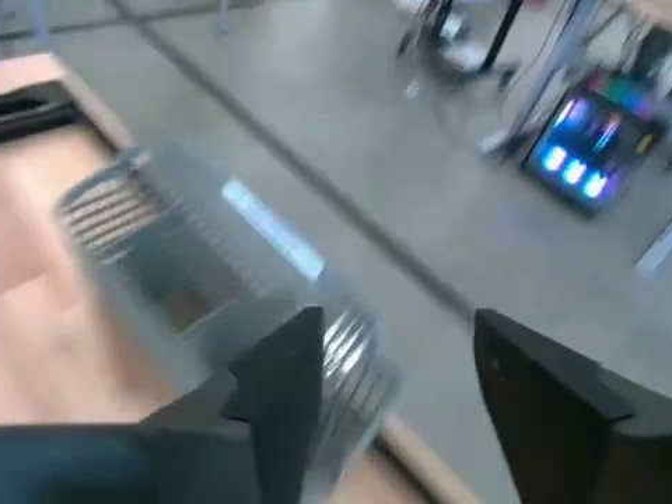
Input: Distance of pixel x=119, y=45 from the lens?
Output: 2.5 m.
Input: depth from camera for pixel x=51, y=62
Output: 0.7 m.
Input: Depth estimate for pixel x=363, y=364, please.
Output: 0.3 m.
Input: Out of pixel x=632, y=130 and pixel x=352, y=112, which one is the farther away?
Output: Pixel x=352, y=112.
